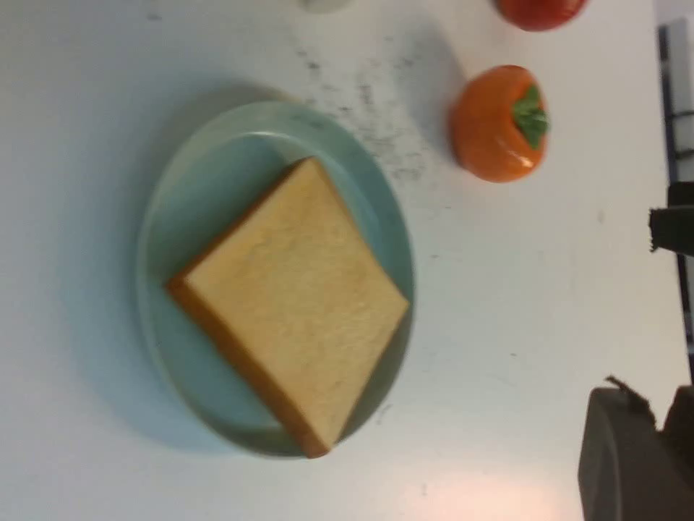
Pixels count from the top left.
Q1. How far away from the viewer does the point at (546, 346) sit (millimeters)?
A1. 581 mm.

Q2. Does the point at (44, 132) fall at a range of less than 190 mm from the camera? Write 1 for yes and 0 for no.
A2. 0

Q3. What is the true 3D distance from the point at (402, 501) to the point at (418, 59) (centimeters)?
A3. 31.2 cm.

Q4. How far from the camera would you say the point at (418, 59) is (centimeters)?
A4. 48.6 cm.

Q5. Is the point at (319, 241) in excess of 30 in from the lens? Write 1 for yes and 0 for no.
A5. 0

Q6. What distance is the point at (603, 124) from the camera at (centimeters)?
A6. 75.8 cm.

